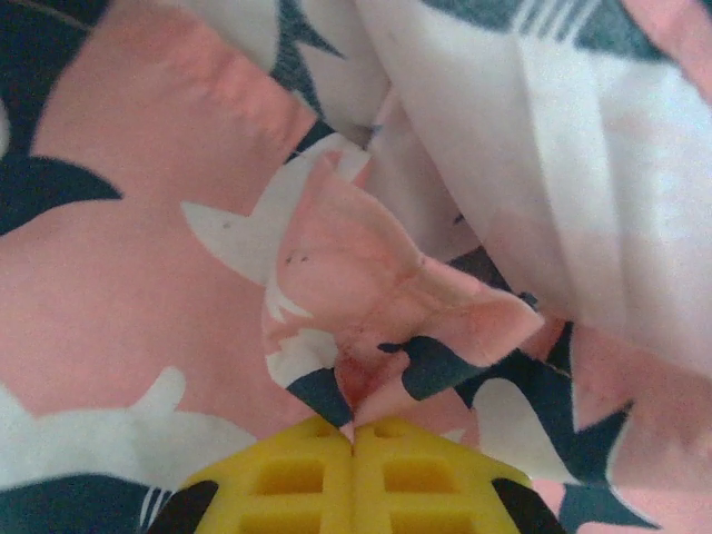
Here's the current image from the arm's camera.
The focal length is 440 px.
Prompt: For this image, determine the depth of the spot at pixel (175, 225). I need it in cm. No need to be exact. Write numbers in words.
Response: eleven centimetres

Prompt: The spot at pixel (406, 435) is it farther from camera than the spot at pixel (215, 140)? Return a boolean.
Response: false

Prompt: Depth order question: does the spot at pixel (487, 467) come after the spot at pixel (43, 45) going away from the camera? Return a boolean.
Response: false

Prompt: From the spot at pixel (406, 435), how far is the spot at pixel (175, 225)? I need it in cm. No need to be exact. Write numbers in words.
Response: seven centimetres

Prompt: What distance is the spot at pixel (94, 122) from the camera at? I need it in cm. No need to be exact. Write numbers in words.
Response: ten centimetres

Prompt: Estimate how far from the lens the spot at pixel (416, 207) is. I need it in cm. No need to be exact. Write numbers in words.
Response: eleven centimetres

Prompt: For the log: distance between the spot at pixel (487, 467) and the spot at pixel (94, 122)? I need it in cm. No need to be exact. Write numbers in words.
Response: eleven centimetres

